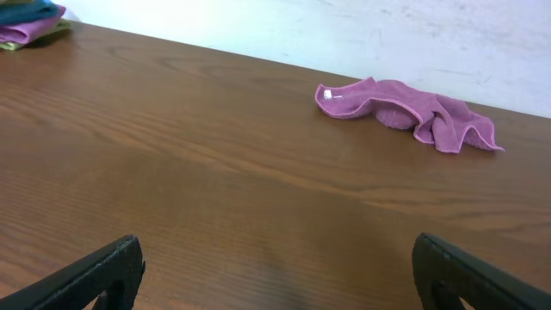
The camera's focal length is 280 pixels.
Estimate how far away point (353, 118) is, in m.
0.463
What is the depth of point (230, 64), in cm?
56.2
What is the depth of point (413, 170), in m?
0.379
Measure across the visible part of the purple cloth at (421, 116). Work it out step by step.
Real size ≈ 28.7 cm
Endpoints: (320, 85), (493, 139)
Size in pixels = √((493 - 320)² + (139 - 85)²) = 181 px
